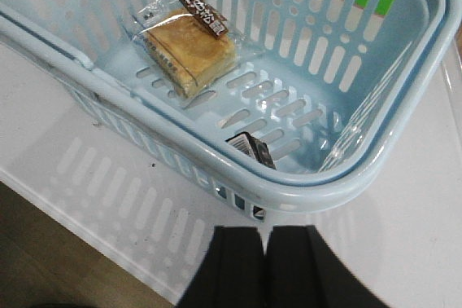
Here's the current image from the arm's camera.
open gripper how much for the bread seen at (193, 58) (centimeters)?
6.1 cm
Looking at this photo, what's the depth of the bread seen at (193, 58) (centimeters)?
40.8 cm
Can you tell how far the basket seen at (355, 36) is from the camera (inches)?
14.6 in
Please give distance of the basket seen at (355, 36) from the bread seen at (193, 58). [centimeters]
15.9 cm
